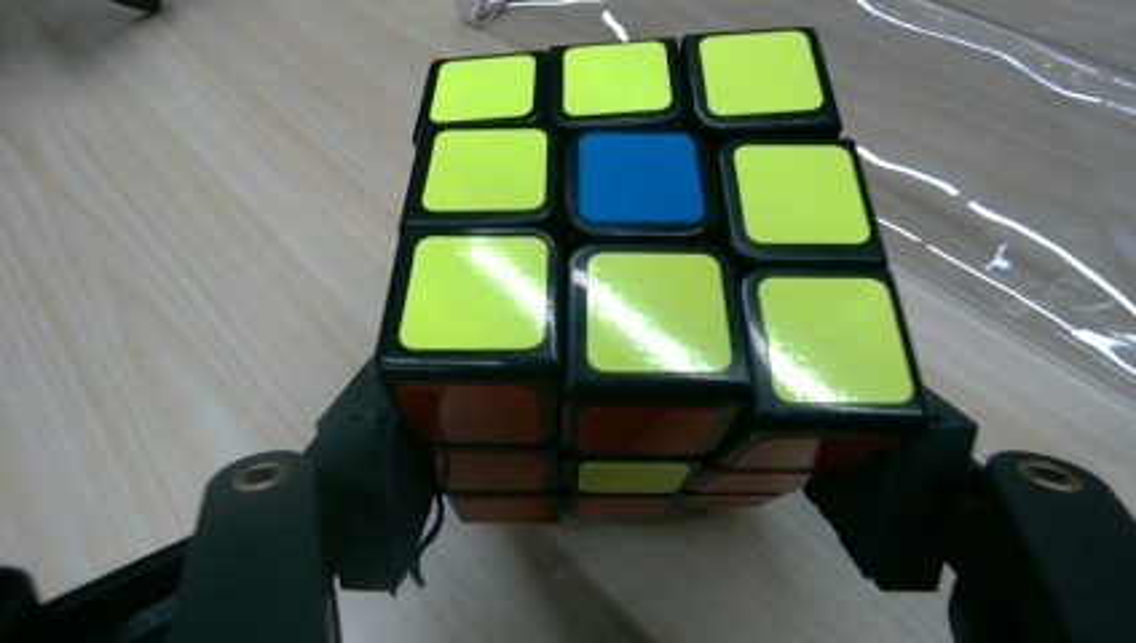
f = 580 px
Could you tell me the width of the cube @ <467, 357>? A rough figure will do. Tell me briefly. I'd say 0.02 m.
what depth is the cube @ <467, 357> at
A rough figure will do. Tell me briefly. The depth is 0.06 m.
